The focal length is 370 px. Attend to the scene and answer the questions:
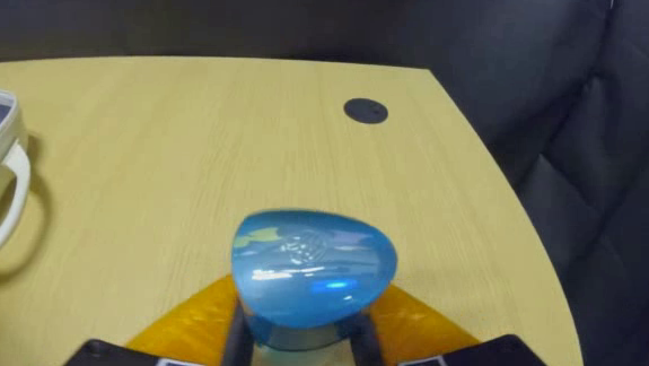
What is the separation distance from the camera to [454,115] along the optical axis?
0.48 metres

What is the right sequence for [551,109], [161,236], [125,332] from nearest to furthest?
[125,332], [161,236], [551,109]

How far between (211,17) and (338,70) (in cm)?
23.2

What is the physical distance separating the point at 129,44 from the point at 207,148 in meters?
0.37

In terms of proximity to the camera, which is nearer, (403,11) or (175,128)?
(175,128)

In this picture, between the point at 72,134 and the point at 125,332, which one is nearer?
the point at 125,332

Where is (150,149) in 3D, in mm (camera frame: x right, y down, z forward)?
(-180, -37, 354)

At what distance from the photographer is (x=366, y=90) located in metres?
0.50

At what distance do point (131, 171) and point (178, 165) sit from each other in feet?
0.16

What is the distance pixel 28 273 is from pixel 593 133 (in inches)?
37.58

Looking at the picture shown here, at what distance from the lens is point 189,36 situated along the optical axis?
0.55 m

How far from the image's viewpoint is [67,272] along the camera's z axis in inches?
9.10

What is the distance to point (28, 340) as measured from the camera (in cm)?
17.8

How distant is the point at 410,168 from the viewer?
38.0cm

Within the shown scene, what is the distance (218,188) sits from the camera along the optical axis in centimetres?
32.7

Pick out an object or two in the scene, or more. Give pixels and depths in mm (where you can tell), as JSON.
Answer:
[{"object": "wooden worktop", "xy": [208, 142], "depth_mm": 374}, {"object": "blue-capped bottle", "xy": [310, 267]}]

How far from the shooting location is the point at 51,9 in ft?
1.55

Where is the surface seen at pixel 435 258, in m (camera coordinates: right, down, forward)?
(0.093, 0.072, 0.295)
